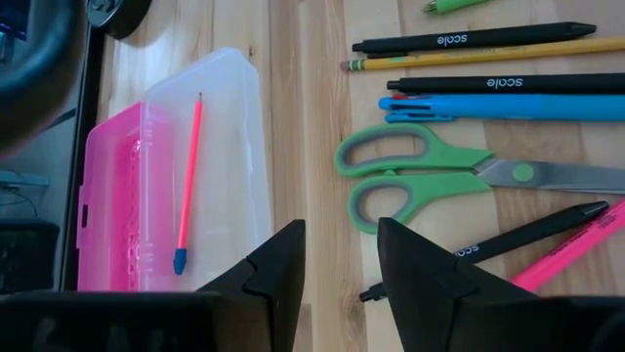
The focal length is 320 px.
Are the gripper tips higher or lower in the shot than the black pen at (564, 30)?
Lower.
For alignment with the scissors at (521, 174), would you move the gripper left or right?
Right.
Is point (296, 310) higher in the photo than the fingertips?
Nope.
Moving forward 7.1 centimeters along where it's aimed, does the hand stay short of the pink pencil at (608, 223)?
Nope.
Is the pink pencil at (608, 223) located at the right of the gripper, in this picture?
Yep.
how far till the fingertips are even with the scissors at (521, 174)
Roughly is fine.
7 centimeters.
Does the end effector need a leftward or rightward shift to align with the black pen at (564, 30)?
Right.
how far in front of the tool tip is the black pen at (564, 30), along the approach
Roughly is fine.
10 centimeters.
